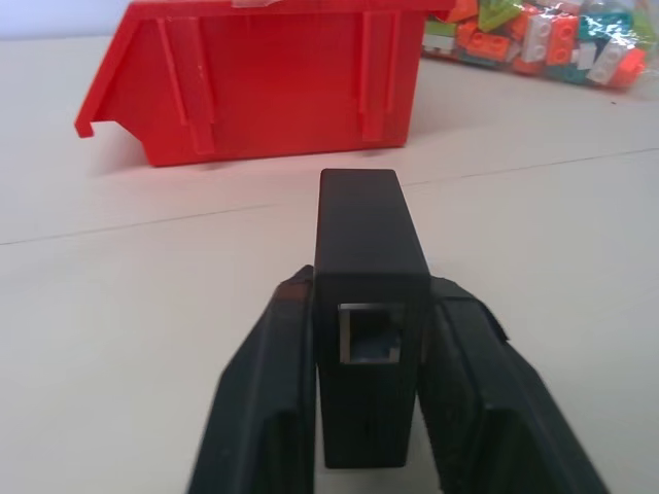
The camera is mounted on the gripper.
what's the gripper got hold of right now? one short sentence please it's holding a black rectangular block with a square opening in its front.
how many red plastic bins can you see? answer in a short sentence there's one red plastic bin.
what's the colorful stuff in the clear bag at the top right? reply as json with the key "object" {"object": "toy building bricks"}
Between the point at x=372, y=296 and the point at x=293, y=154, which is further from where the shot was taken? point at x=293, y=154
